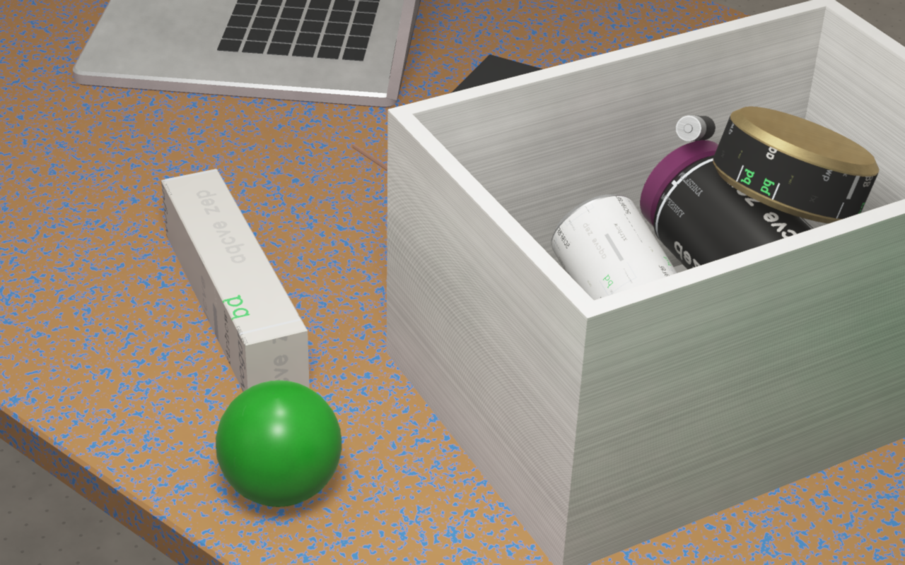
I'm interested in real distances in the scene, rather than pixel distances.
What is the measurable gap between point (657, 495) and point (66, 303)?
0.393 meters

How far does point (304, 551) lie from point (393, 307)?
16.6 centimetres

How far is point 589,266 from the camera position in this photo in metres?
0.915

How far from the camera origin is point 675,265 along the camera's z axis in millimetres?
1066

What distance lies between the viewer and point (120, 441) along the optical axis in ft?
3.042

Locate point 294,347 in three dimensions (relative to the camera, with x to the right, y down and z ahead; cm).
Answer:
(-9.0, 3.7, 94.3)

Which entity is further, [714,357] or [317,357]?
[317,357]

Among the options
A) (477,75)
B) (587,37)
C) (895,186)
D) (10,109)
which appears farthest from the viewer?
(587,37)

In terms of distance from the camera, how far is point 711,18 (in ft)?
4.396

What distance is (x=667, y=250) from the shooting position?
1054 millimetres

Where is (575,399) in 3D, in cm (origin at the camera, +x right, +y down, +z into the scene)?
(5.8, 5.5, 78.7)

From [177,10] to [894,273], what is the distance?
2.170ft

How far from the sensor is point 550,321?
788 millimetres

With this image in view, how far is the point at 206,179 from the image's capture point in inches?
41.60

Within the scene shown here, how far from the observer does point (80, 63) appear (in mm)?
1231

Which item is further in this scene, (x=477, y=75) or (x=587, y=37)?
(x=587, y=37)

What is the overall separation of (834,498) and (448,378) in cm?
22.1
